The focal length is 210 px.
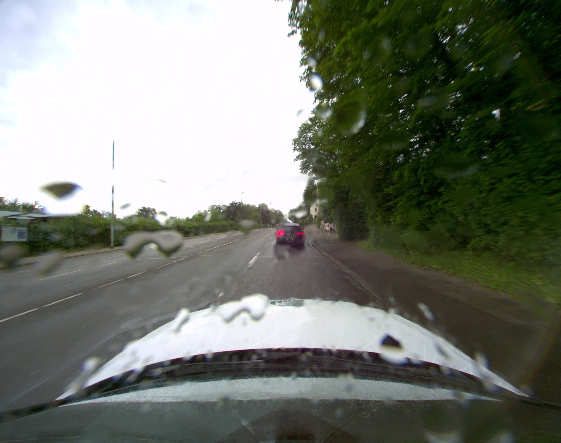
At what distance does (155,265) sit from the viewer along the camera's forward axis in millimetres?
8256

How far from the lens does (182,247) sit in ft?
52.2

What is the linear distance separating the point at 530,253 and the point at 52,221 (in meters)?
24.8

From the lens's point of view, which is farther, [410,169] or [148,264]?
[148,264]

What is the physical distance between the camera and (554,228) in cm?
295

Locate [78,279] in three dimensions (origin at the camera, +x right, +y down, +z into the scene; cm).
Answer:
(-646, 183, 657)

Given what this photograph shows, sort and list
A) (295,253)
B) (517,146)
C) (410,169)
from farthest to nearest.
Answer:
1. (295,253)
2. (410,169)
3. (517,146)

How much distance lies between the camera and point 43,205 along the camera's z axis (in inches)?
797

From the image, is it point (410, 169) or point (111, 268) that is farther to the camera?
point (111, 268)

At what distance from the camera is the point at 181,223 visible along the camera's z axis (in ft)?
110

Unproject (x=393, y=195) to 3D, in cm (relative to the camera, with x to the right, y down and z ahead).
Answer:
(419, -95, 809)

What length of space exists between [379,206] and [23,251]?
21.5 metres

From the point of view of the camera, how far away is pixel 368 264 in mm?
6802

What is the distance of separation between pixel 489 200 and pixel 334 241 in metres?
10.8

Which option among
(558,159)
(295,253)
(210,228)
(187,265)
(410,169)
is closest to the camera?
(558,159)

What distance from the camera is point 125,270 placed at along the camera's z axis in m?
7.58

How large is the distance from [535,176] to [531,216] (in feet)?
2.25

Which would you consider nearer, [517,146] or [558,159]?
[558,159]

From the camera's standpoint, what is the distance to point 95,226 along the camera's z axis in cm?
1849

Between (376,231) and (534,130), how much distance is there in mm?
6244

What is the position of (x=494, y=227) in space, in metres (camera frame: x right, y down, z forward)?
(3.97, 0.13, 3.97)

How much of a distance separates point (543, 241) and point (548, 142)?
1.48m

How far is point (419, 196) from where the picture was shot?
270 inches
